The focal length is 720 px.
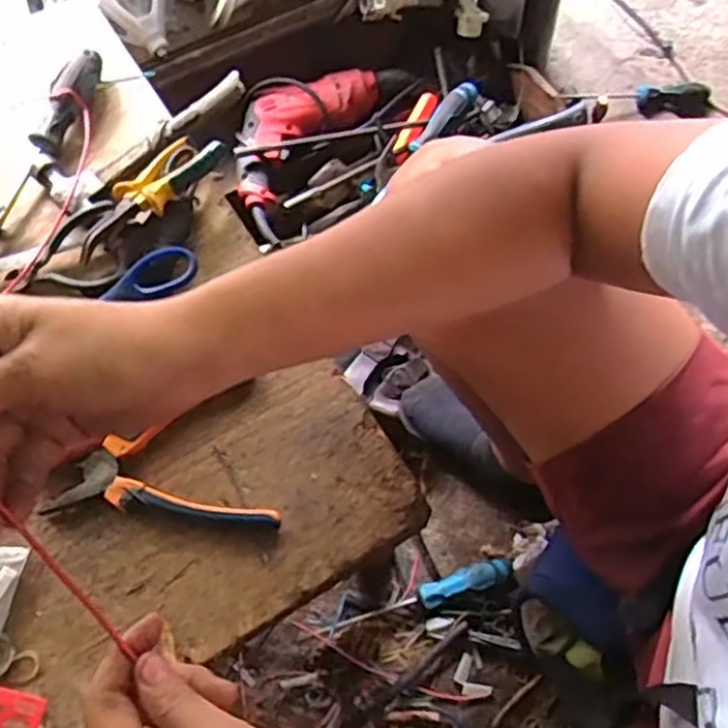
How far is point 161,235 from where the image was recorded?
614 mm

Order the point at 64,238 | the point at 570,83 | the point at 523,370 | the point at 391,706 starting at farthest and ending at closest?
the point at 570,83 > the point at 391,706 > the point at 64,238 > the point at 523,370

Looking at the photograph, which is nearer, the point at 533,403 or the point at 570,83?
the point at 533,403

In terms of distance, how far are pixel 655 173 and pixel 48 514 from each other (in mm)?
470

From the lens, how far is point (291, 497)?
0.546 meters

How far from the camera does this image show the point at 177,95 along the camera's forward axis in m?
0.911

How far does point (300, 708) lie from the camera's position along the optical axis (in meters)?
0.780

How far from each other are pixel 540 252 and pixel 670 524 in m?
0.235

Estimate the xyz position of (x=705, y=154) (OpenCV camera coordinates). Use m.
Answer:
(0.142, -0.087, 0.299)

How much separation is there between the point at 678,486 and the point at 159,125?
54.7 cm

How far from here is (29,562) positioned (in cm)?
52.9

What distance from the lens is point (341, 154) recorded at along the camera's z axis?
3.037ft

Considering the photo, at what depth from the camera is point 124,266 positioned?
0.616 m

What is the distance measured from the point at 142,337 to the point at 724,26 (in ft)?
3.963

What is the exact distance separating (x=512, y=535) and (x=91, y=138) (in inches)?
24.20

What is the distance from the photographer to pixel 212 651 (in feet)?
1.652

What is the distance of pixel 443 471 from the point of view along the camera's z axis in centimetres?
87.9

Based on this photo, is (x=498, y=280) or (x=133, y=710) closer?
(x=133, y=710)

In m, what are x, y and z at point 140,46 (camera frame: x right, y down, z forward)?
(-0.274, -0.389, 0.880)

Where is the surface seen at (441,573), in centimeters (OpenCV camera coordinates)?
(8.9, 24.2, 83.2)

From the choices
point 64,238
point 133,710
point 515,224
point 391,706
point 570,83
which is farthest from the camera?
point 570,83

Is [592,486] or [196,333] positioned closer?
[196,333]

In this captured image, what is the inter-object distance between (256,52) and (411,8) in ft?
0.686
